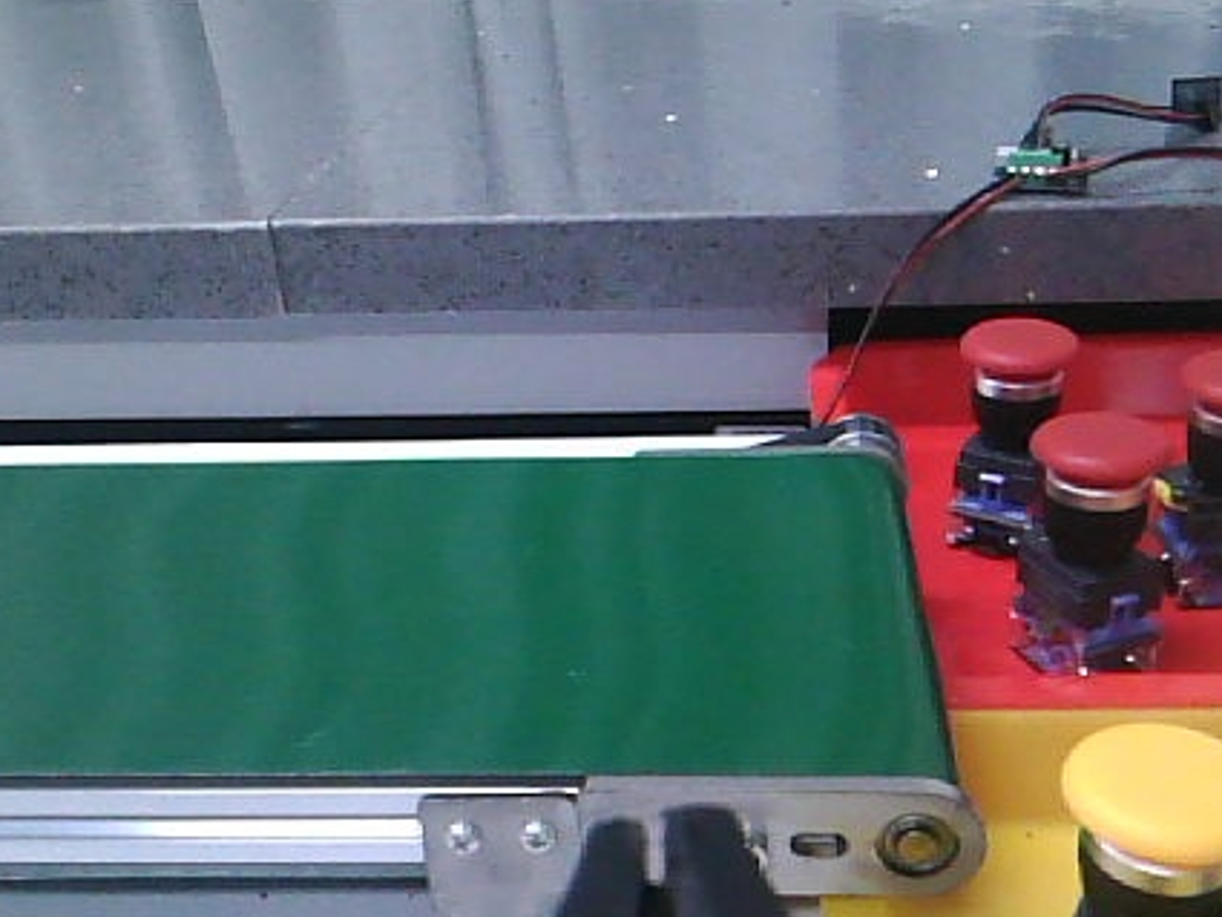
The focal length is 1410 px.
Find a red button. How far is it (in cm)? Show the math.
Position in the image: (1091, 449)
Opposite edges: (1033, 451), (1171, 451)
Size in the image = 1171 - 1033 = 138 px
Actual size: about 3.6 cm
Distance = focal length * actual size / size in the image = 1410 * 3.6 / 138 = 36.8 cm
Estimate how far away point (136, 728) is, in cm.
31.2
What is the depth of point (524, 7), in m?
0.979
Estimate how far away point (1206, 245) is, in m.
0.533
